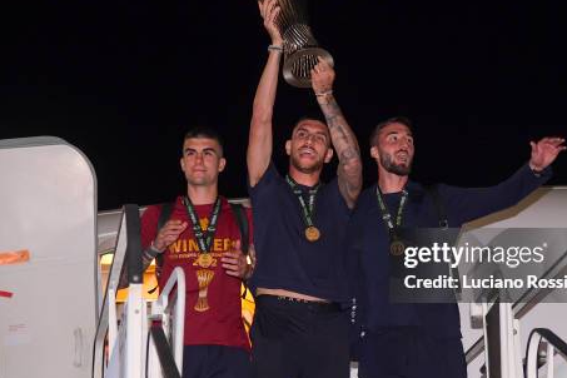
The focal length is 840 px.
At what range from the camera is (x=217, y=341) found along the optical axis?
15.1 feet

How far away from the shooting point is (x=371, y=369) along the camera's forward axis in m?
4.65

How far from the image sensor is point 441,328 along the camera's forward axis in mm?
4673

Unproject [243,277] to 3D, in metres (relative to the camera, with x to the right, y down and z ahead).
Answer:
(-0.23, 0.50, 4.79)

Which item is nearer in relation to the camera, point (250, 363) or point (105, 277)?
point (250, 363)

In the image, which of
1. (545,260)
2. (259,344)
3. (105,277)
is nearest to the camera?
(259,344)

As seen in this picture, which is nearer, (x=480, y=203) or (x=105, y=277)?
(x=480, y=203)

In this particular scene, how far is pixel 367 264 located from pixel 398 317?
37cm

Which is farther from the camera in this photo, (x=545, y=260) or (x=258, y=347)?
(x=545, y=260)

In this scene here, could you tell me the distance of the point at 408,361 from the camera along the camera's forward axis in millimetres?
4578

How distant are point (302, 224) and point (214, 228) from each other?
52 centimetres

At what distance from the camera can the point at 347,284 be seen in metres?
4.83

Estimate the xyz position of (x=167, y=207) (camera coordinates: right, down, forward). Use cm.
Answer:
(-70, 11, 513)

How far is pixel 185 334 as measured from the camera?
4.63 metres

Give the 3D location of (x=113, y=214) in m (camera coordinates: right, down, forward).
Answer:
(-1.33, 0.20, 6.66)

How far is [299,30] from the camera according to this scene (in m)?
4.98

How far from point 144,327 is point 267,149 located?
1.64 m

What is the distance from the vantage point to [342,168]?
5.06 meters

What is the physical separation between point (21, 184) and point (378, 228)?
7.78 ft

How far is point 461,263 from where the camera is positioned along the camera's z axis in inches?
227

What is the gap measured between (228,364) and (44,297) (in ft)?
5.24

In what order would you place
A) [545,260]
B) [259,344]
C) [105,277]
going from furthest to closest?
[105,277]
[545,260]
[259,344]

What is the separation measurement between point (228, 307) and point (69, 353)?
1.39 meters
